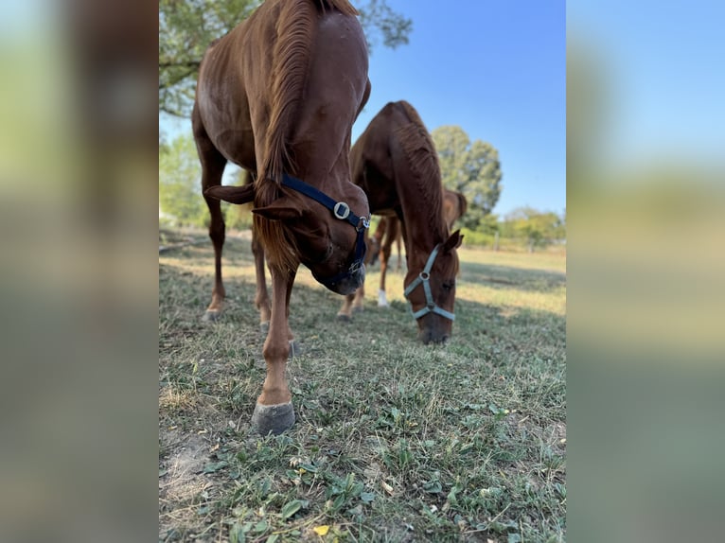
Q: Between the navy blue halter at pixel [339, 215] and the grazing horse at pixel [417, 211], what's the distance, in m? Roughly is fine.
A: ~1.07m
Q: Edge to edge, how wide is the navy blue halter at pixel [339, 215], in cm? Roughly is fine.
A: ~25cm
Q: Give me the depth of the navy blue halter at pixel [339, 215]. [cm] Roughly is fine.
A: ~124cm
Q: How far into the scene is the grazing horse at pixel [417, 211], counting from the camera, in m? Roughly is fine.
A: ~2.23m
